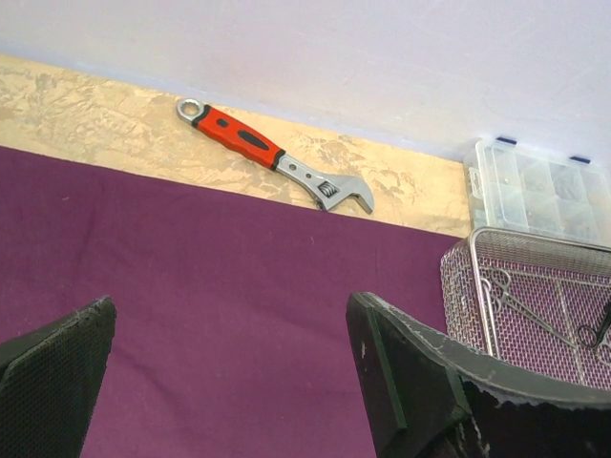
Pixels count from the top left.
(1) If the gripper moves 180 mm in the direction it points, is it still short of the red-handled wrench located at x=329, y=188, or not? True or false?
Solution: True.
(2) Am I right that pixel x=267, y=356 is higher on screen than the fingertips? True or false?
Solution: False.
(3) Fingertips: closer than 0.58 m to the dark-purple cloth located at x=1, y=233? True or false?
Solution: True.
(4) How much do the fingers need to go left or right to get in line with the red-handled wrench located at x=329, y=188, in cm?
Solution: Right: 9.0 cm.
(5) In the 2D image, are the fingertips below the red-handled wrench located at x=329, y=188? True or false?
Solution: True.
